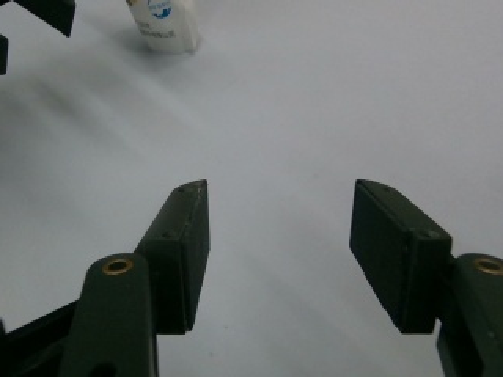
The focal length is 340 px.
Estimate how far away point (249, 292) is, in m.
0.168
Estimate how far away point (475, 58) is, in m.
0.240
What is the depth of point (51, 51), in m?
0.337
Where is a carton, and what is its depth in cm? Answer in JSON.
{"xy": [165, 24], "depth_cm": 27.4}
